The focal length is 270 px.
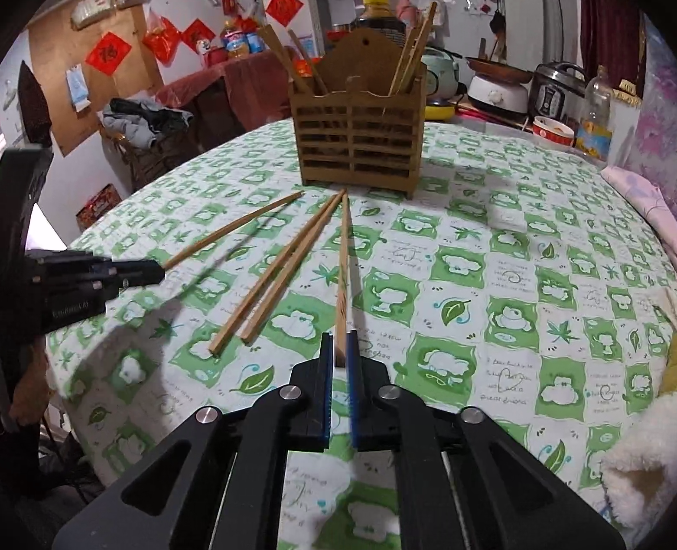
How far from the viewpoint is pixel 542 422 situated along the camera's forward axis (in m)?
0.103

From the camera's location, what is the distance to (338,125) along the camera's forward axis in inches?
10.09

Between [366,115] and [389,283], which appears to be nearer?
[389,283]

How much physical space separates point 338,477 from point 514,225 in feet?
0.889

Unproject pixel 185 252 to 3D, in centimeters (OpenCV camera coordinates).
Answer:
(-13.4, -1.9, 20.6)

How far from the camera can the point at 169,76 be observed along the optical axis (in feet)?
5.005

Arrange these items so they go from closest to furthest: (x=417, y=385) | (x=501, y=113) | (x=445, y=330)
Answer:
1. (x=417, y=385)
2. (x=445, y=330)
3. (x=501, y=113)

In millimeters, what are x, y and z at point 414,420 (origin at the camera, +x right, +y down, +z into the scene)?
(21, 41, 64)

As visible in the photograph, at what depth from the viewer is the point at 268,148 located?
1.492ft

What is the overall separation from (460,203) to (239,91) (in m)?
1.772

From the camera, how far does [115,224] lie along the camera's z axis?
31.3 centimetres

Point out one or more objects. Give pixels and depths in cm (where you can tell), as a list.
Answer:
- slatted wooden utensil holder (361, 143): 26.2 cm
- plush toy (634, 450)

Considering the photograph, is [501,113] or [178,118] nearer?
[501,113]

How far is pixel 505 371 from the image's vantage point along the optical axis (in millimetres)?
132

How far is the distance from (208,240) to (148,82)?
249.3 centimetres

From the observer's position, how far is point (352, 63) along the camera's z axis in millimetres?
243

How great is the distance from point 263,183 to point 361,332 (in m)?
0.259

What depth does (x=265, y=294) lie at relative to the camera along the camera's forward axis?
0.641 ft
